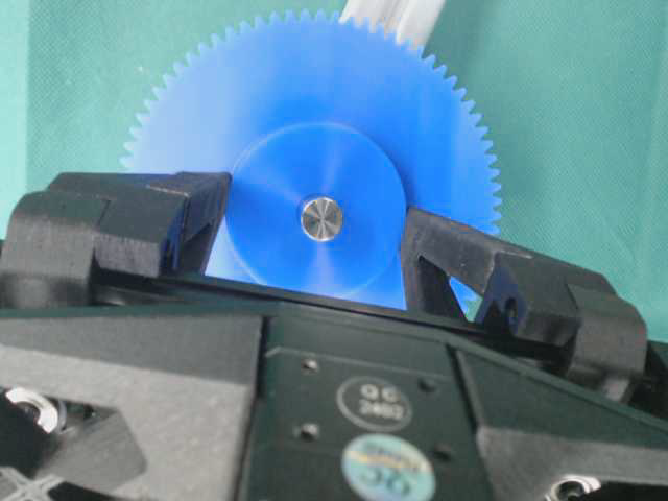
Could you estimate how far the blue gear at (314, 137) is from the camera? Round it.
Around 18 cm.
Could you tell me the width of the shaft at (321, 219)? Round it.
Just about 1 cm.
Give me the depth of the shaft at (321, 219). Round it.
It's about 18 cm away.
